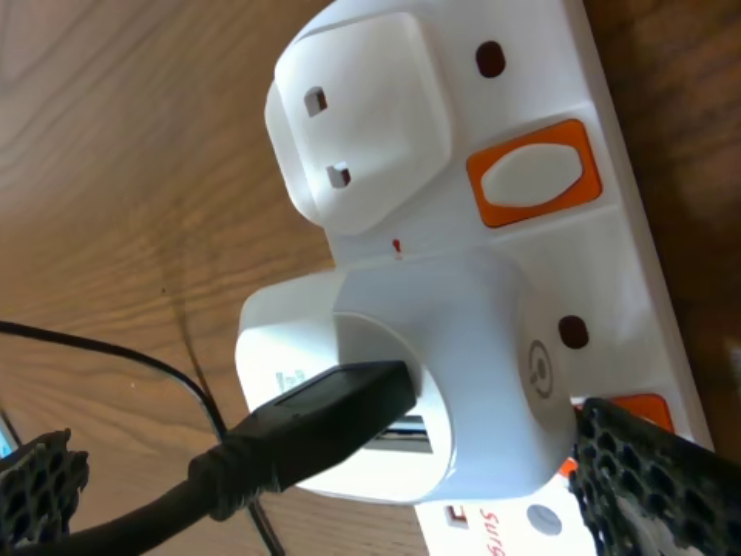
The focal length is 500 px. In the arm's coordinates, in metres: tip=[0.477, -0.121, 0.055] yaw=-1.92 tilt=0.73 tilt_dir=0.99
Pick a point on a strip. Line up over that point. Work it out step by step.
Strip: pixel (618, 264)
Where the gripper would land: (457, 350)
Gap right in the image ≈ 0.039 m
Gap up in the image ≈ 0.036 m
Image right, in the arm's axes = (cos(yaw), sin(yaw)) = (cos(-1.92), sin(-1.92)) = (-0.342, -0.940)
Image up, in the arm's axes = (-sin(yaw), cos(yaw)) = (0.940, -0.342)
Move = gap right × image right + gap up × image up = 0.039 × (-0.342, -0.940) + 0.036 × (0.940, -0.342) = (0.021, -0.049) m
Goal = tip + move = (0.477, -0.121) + (0.021, -0.049) = (0.498, -0.170) m
Length of the move = √(0.021² + (-0.049)²) = 0.053 m
Lined up before the move (within 0.02 m)? 0.053 ≥ 0.02, so no
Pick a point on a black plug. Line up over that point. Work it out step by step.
Black plug: pixel (309, 417)
Where the gripper would land: (457, 350)
Gap right in the image ≈ 0.015 m (measured in the arm's xy plane; from this camera angle, the point appears left of the landing spot)
Gap up in the image ≈ 0.023 m (measured in the arm's xy plane; from this camera angle, the point appears below the landing spot)
Image right, in the arm's axes = (cos(yaw), sin(yaw)) = (cos(-1.92), sin(-1.92)) = (-0.342, -0.940)
Image up, in the arm's axes = (-sin(yaw), cos(yaw)) = (0.940, -0.342)
Move = gap right × image right + gap up × image up = 0.015 × (-0.342, -0.940) + 0.023 × (0.940, -0.342) = (0.016, -0.022) m
Goal = tip + move = (0.477, -0.121) + (0.016, -0.022) = (0.493, -0.143) m
Length of the move = √(0.016² + (-0.022)²) = 0.027 m
Lined up before the move (within 0.02 m)? 0.027 ≥ 0.02, so no
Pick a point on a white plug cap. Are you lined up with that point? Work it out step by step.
White plug cap: pixel (354, 115)
Where the gripper would land: (457, 350)
Gap right in the image ≈ -0.014 m
Gap up in the image ≈ 0.063 m
Image right, in the arm's axes = (cos(yaw), sin(yaw)) = (cos(-1.92), sin(-1.92)) = (-0.342, -0.940)
Image up, in the arm's axes = (-sin(yaw), cos(yaw)) = (0.940, -0.342)
Move = gap right × image right + gap up × image up = -0.014 × (-0.342, -0.940) + 0.063 × (0.940, -0.342) = (0.064, -0.008) m
Goal = tip + move = (0.477, -0.121) + (0.064, -0.008) = (0.541, -0.129) m
Length of the move = √(0.064² + (-0.008)²) = 0.064 m
Lined up (within 0.02 m)? 0.064 ≥ 0.02, so no
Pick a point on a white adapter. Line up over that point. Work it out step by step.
White adapter: pixel (434, 355)
Where the gripper would land: (457, 350)
Gap right in the image ≈ 0.022 m (measured in the arm's xy plane; from this camera angle, the point appears left of the landing spot)
Gap up in the image ≈ 0.025 m
Image right, in the arm's axes = (cos(yaw), sin(yaw)) = (cos(-1.92), sin(-1.92)) = (-0.342, -0.940)
Image up, in the arm's axes = (-sin(yaw), cos(yaw)) = (0.940, -0.342)
Move = gap right × image right + gap up × image up = 0.022 × (-0.342, -0.940) + 0.025 × (0.940, -0.342) = (0.016, -0.029) m
Goal = tip + move = (0.477, -0.121) + (0.016, -0.029) = (0.493, -0.150) m
Length of the move = √(0.016² + (-0.029)²) = 0.033 m
Lined up before the move (within 0.02 m)? 0.033 ≥ 0.02, so no
